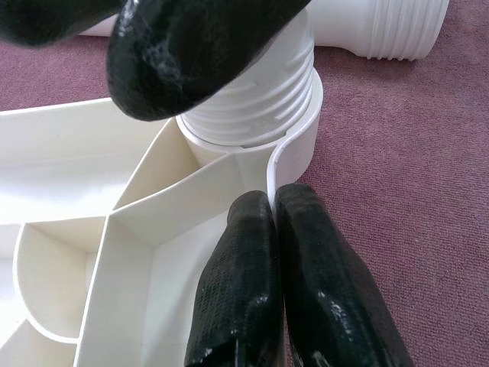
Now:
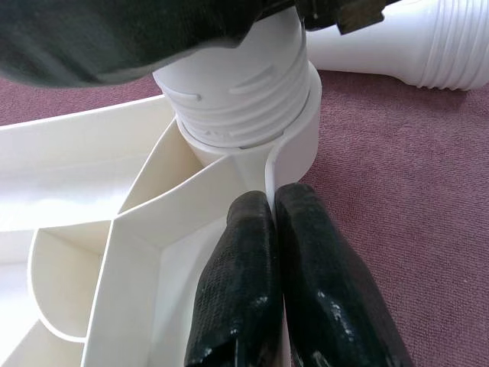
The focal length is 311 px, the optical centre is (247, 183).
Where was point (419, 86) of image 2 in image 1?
[368, 57]
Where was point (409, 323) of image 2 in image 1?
hidden
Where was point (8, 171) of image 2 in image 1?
out of view
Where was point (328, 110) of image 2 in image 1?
hidden
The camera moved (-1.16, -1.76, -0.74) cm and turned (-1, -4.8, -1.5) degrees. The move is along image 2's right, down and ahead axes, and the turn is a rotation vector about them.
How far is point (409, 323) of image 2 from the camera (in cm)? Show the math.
Same point in image 1: hidden, so can't triangulate
Depth by eye: about 12.8 cm
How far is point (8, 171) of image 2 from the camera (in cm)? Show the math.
Same point in image 1: out of view, so can't triangulate
Depth by eye: about 22.5 cm
